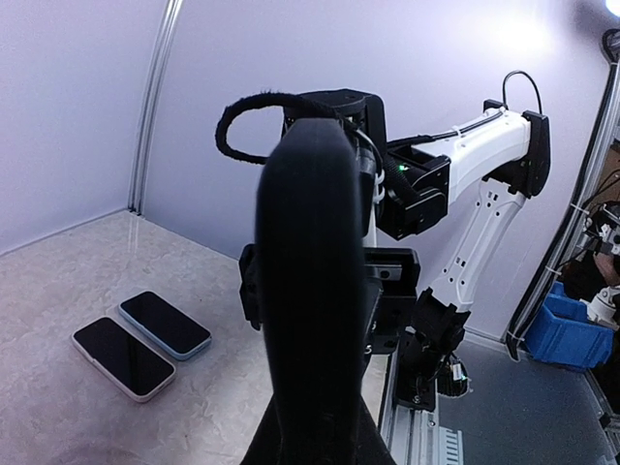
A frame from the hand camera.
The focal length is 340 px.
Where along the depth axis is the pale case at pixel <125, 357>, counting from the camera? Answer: Approx. 38.2cm.
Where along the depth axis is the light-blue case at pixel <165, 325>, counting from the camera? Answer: Approx. 46.9cm.
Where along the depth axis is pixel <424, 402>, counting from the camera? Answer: Approx. 45.7cm.
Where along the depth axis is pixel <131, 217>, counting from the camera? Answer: Approx. 76.9cm.
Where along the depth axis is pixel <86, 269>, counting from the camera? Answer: Approx. 53.1cm.
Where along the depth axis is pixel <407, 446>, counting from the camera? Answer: Approx. 38.4cm.
